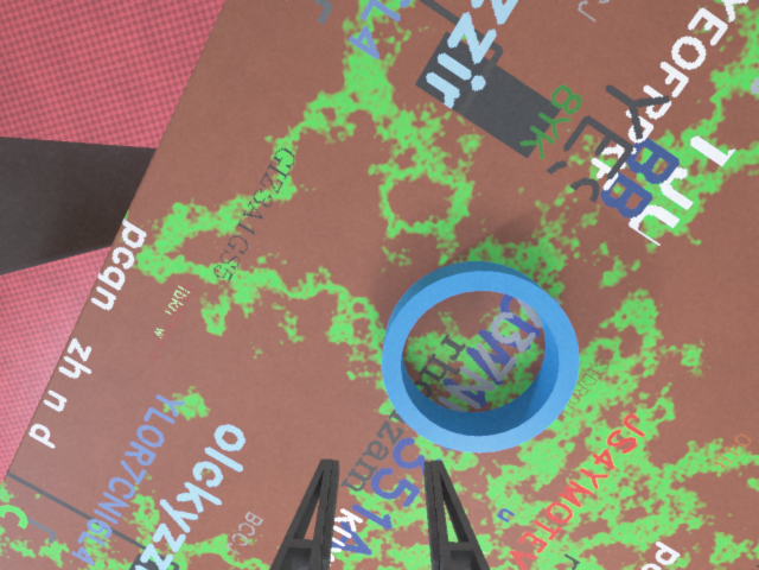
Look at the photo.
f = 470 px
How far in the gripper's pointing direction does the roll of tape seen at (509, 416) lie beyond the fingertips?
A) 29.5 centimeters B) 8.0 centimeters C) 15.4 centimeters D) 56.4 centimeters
B

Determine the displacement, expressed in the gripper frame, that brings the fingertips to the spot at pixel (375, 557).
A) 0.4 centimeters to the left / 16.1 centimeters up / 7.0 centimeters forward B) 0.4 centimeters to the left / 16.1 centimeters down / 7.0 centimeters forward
B

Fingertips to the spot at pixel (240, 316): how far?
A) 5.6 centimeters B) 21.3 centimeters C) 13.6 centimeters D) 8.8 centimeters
C

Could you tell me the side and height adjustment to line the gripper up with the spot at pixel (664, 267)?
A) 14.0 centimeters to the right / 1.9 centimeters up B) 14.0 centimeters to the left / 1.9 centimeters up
A

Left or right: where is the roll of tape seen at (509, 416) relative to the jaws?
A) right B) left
A

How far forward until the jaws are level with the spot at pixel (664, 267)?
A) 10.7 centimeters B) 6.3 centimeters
A

